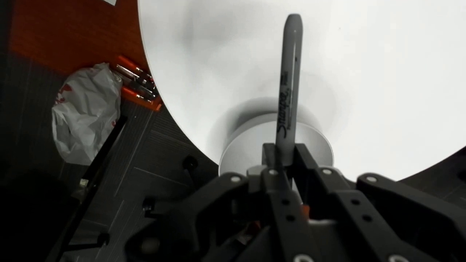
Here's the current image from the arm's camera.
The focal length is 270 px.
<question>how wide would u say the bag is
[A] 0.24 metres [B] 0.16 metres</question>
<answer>A</answer>
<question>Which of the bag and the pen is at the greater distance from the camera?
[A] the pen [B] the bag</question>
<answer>B</answer>
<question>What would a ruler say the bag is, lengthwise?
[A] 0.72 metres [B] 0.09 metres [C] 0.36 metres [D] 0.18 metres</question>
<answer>C</answer>
